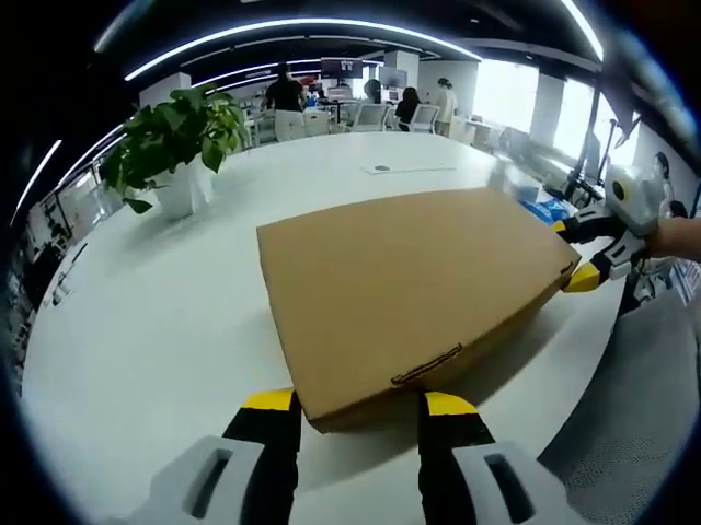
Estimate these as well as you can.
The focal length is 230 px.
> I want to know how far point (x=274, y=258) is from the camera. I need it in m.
0.145 m.
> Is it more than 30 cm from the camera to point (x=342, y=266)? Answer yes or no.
No.
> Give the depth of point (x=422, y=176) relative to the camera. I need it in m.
0.510 m.
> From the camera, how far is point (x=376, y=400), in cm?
9.4 cm.
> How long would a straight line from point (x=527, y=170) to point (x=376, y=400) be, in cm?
310.5 cm.
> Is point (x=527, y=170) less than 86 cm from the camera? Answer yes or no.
No.
